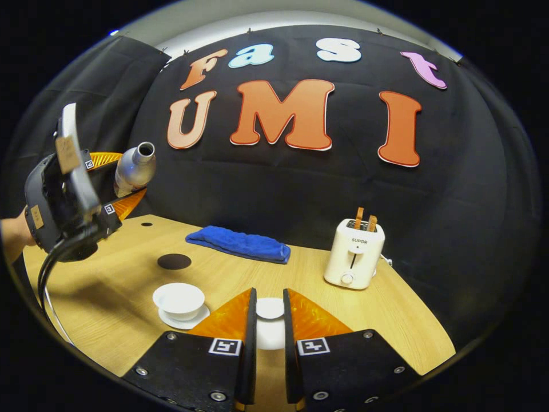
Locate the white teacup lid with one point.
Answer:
(270,309)

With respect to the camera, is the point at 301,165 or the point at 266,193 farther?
the point at 266,193

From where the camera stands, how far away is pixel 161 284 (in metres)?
0.324

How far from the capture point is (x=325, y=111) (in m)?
0.507

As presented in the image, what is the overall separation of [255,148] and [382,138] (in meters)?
0.443

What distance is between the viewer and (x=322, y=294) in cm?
37.0

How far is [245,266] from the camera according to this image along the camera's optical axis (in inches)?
19.56

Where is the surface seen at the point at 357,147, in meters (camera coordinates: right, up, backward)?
(0.262, 0.207, -0.504)

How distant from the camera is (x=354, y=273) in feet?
1.220

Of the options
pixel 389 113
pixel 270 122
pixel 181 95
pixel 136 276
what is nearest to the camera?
pixel 136 276

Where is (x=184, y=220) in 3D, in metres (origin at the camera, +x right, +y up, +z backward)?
(-0.437, -0.075, -0.807)

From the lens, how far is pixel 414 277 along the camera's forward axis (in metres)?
0.495

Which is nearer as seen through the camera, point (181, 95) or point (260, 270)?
point (260, 270)

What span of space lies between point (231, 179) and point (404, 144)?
2.092 ft

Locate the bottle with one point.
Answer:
(134, 166)

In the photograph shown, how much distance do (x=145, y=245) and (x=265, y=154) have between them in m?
0.561

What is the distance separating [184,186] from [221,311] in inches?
31.31

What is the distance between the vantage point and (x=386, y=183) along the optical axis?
0.497 metres

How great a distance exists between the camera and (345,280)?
377 millimetres
